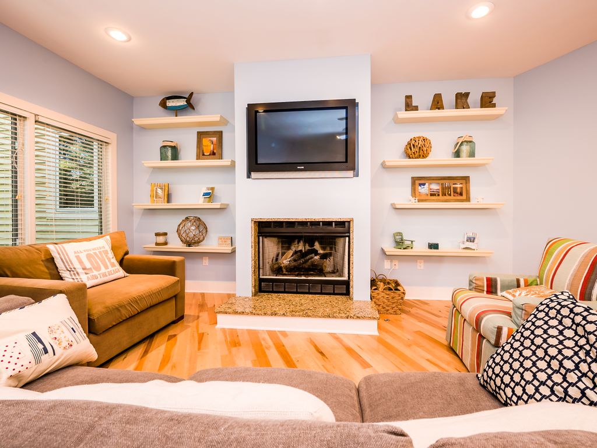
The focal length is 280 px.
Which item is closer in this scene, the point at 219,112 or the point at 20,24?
the point at 20,24

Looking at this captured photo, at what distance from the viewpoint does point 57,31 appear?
2.39m

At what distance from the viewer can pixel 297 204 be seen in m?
2.88

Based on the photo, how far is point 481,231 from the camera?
11.0 ft

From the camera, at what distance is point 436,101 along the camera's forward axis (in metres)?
3.20

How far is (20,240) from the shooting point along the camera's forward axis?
2.47m

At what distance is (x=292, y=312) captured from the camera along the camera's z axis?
2.51 m

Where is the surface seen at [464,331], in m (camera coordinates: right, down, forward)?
(1.17, 0.76, 1.94)

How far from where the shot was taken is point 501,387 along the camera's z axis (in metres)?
0.89

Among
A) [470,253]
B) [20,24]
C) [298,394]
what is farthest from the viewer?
[470,253]

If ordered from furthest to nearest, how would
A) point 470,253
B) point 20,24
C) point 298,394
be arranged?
point 470,253
point 20,24
point 298,394

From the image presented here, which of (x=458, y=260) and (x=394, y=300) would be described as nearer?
(x=394, y=300)

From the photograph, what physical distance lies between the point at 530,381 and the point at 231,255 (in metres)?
3.30

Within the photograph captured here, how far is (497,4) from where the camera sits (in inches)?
82.5

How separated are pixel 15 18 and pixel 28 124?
0.82 m

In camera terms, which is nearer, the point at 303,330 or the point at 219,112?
the point at 303,330

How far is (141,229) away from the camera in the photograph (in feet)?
12.5

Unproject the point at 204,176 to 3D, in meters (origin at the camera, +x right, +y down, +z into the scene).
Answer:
(-1.25, -0.64, 3.69)

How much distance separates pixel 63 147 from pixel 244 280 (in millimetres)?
2344

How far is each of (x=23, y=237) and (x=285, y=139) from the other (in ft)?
8.51

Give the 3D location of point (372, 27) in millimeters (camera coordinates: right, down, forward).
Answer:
(640, -1689, 2371)

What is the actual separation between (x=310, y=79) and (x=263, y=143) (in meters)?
0.82

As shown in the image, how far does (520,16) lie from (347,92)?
4.77 feet
